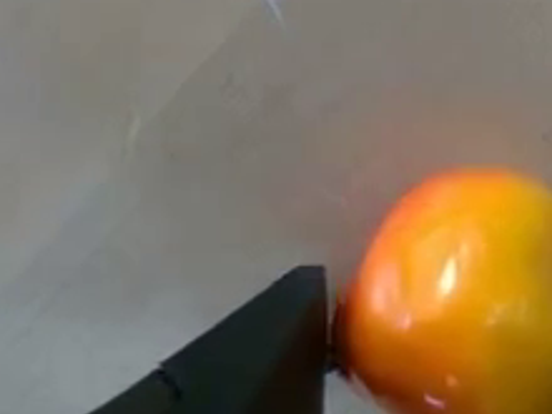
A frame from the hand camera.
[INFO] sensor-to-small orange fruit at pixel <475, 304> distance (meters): 0.081
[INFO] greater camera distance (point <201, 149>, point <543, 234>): point <201, 149>
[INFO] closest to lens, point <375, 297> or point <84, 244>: point <375, 297>
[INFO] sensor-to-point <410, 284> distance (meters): 0.085
